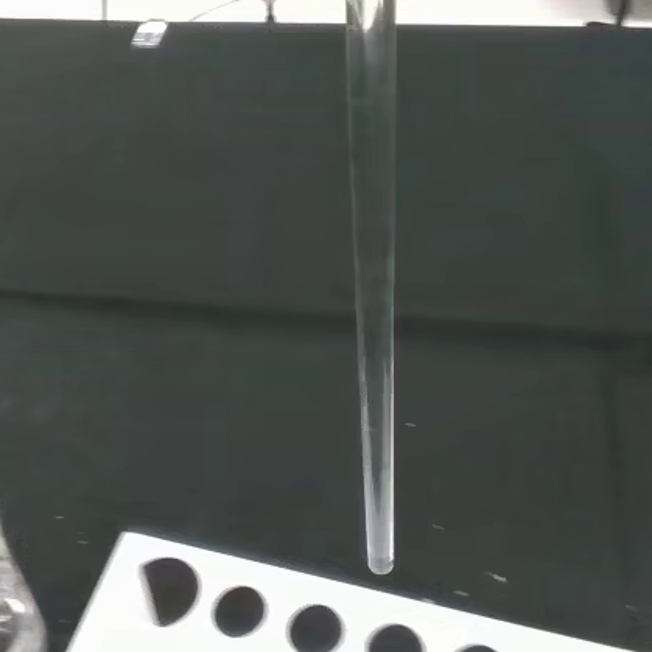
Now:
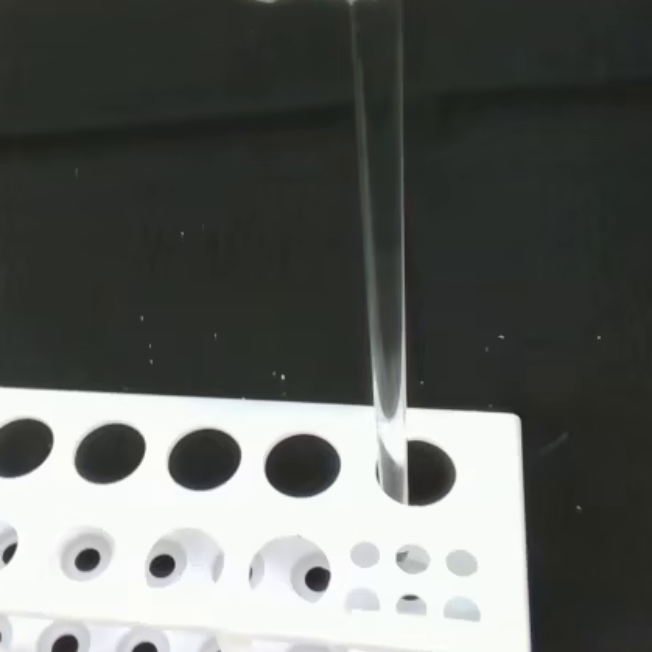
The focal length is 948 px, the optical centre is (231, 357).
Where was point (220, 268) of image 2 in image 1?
[441, 464]
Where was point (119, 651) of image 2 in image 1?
out of view
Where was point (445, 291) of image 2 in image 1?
out of view
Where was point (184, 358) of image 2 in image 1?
[407, 544]
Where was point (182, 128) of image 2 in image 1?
[410, 325]
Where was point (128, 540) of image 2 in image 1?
out of view
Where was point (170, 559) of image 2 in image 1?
out of view
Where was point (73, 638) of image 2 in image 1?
out of view
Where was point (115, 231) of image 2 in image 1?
[347, 412]
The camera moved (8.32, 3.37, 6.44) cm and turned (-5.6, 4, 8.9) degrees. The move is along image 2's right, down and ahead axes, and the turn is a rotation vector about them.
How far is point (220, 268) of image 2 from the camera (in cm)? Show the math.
Same point in image 1: (441, 464)
Lens distortion: small
Without the rotation = (441, 464) rotated by (5.6, -4, -8.9) degrees = (379, 342)
Shift in x = 379 - 220 = 159 px
Pixels from centre = 379 - 231 = 148 px
Depth = (focal length · move right - pixels from centre · move ahead) / shift = (948 · 8.32 - 148 · 6.44) / 159 = (7887.36 - 953.12) / 159 = 6934.24 / 159 = 43.6 cm
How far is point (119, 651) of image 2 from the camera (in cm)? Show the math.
Same point in image 1: out of view, so can't triangulate
Depth by eye ≈ 33.7 cm
